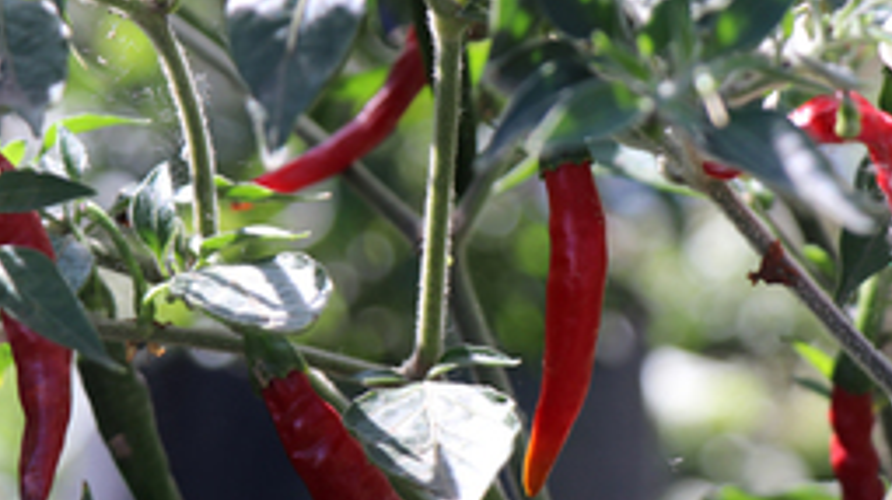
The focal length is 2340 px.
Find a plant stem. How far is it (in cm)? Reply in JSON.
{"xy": [439, 197], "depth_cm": 46.8}
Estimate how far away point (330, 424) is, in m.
0.47
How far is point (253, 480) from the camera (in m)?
0.64
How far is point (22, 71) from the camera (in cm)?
37.8
